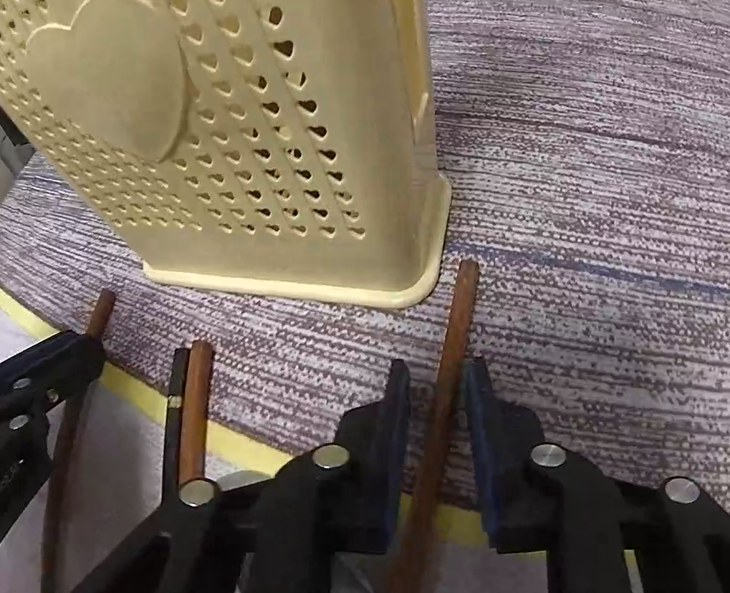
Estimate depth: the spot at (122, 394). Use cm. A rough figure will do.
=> It's 16cm away.
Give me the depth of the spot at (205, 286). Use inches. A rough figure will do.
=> Close to 7in.
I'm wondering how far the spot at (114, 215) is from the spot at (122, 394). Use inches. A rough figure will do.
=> They're about 3in apart.
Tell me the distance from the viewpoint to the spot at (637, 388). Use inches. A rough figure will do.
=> I'd say 4in.
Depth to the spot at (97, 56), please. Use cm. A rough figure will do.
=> 7cm.
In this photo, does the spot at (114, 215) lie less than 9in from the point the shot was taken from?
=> Yes.
